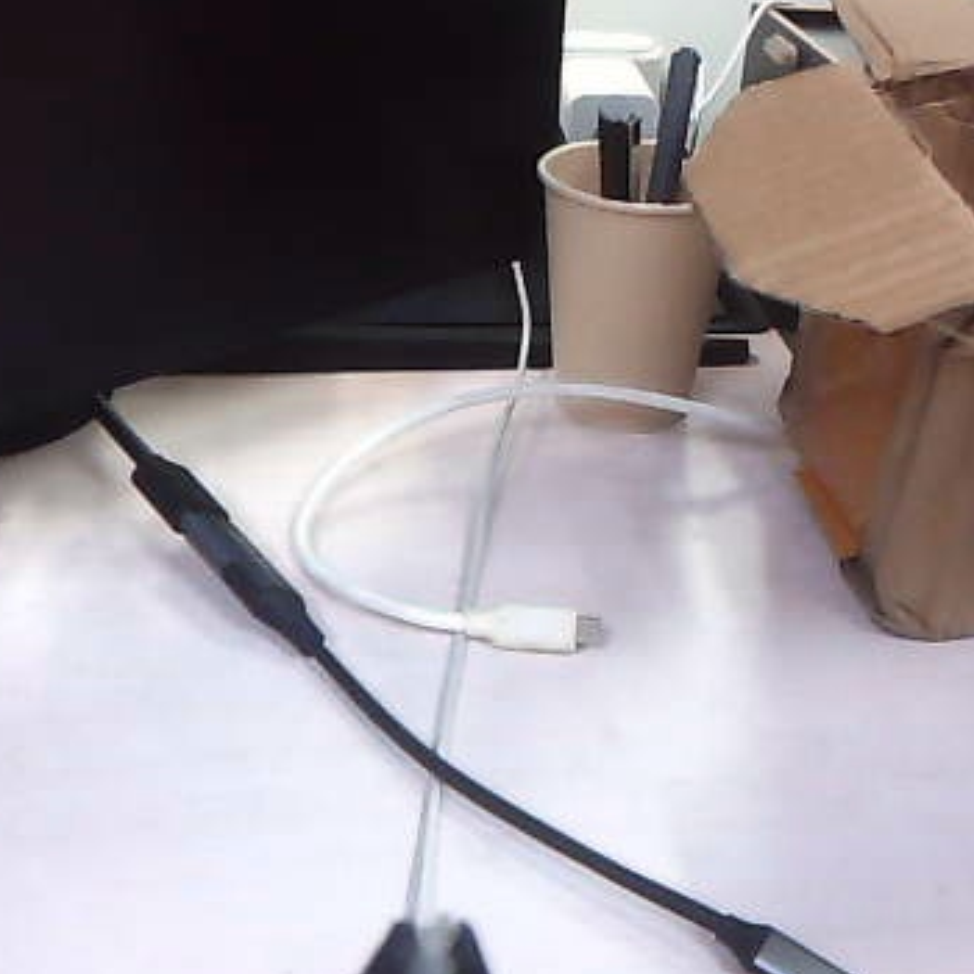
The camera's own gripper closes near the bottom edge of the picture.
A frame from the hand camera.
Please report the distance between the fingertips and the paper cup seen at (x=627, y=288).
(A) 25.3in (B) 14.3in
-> (B) 14.3in
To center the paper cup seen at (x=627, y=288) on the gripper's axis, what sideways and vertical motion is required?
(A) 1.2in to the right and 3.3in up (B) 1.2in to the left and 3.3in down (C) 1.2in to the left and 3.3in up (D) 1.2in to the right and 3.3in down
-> (D) 1.2in to the right and 3.3in down
